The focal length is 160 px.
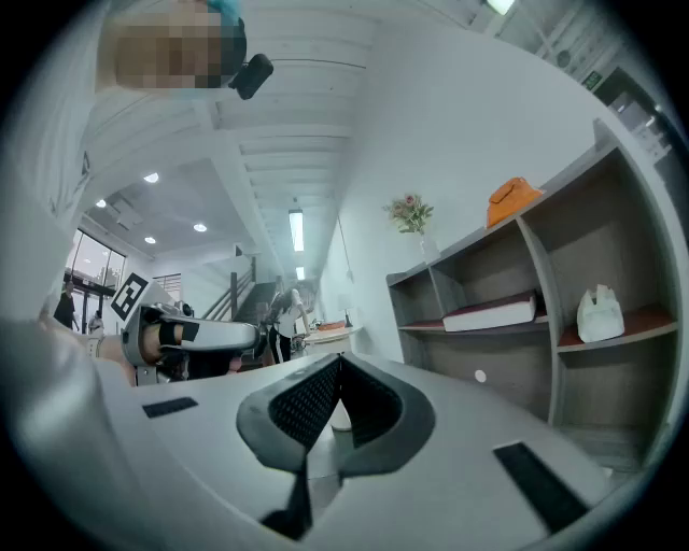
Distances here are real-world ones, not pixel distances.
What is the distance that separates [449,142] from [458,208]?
10.65 inches

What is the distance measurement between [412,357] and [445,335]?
0.718ft

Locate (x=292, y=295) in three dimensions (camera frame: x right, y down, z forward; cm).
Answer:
(-69.0, 28.1, 208.2)

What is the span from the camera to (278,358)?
1.794m

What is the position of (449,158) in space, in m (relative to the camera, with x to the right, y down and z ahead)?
(0.408, -0.450, 0.489)

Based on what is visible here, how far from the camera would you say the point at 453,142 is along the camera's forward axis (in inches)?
17.56

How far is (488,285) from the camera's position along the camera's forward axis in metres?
0.438

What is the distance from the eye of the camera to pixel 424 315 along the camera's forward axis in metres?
0.765

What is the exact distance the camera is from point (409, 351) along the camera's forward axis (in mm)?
758

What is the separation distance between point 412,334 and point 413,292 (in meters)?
0.223

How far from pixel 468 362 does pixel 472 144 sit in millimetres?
807

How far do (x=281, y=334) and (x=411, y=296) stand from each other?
168.6cm

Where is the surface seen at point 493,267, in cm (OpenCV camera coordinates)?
(47.7, -2.2, 41.2)

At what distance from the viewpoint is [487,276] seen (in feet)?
1.440

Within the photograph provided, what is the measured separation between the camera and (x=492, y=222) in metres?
0.312

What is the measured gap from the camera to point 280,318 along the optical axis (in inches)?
76.58

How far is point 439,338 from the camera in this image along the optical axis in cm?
66.7
